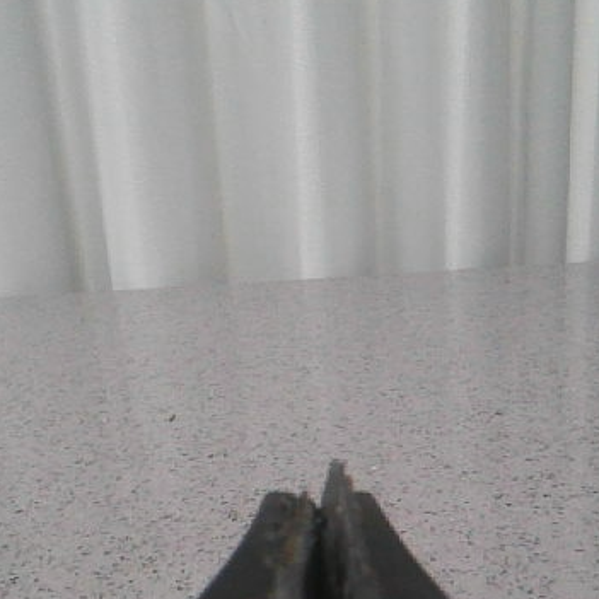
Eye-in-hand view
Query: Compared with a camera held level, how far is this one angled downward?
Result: 14°
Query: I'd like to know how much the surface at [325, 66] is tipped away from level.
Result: 90°
